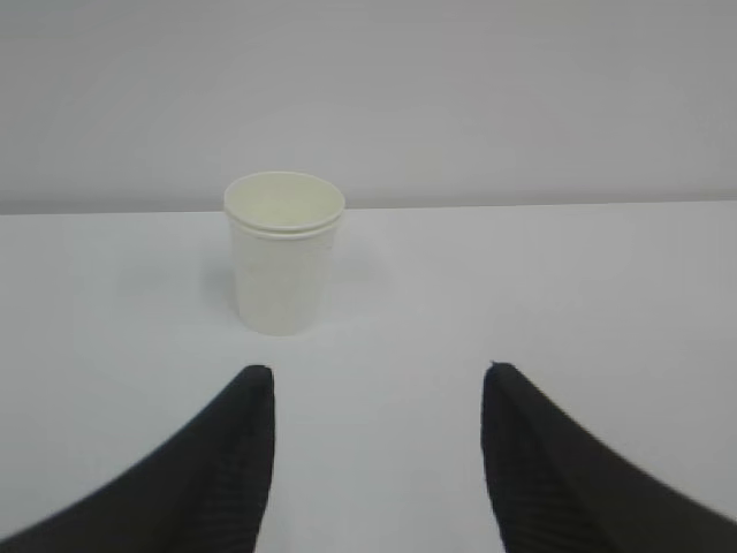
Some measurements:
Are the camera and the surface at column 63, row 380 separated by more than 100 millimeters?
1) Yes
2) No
1
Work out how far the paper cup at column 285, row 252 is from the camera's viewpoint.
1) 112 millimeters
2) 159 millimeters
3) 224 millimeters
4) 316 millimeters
4
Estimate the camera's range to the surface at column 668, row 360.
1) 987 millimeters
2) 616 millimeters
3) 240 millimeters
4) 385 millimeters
4
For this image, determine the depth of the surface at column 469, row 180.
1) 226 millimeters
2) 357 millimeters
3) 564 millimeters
3
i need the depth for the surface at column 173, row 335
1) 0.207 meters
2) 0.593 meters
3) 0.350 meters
3
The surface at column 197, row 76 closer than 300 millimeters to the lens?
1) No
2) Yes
1
